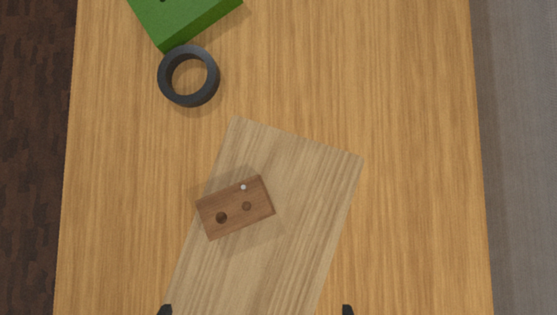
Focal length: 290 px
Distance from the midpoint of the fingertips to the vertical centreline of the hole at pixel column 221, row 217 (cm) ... 11.8
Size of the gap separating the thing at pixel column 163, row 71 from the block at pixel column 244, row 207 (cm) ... 15.8
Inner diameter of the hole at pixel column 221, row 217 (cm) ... 1.9
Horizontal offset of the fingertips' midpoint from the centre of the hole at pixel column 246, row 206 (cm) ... 8.2
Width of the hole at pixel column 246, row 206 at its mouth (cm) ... 1.6
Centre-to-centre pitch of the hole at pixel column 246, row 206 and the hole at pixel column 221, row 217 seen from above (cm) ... 4.5
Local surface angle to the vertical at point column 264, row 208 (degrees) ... 90
